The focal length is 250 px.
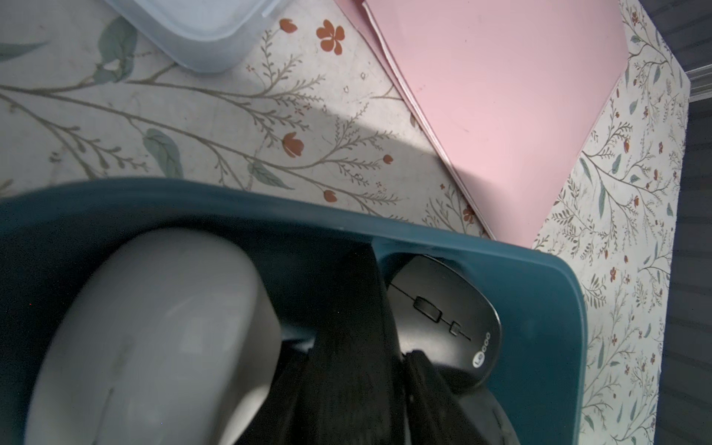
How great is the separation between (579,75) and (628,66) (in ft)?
0.46

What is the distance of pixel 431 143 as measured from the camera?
0.17 m

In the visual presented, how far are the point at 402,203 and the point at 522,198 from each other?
0.12m

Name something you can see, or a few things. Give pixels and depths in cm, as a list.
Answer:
- storage box (540,327): 14.5 cm
- pale mouse (154,327): 6.5 cm
- black mouse (443,320): 13.6 cm
- pink folder (501,96): 18.5 cm
- pale blue case (200,30): 8.6 cm

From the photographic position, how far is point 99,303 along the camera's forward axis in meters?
0.07

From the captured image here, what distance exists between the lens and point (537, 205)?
22.2 cm

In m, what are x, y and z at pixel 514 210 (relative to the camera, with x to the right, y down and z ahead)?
(0.132, -0.009, 0.206)

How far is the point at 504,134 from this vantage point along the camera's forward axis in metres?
0.19

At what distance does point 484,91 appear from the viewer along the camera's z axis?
0.17m

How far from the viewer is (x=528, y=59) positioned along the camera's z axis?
0.20m

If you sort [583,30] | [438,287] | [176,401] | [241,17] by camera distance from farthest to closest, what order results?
[583,30] → [438,287] → [241,17] → [176,401]

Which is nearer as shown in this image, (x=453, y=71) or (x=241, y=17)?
(x=241, y=17)

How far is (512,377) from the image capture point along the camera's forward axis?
0.506 feet

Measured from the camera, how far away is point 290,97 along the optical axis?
0.413 feet

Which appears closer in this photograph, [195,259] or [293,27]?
[195,259]

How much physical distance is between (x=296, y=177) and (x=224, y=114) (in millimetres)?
41

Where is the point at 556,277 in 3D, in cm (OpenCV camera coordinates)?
(10.5, 2.7, 13.0)
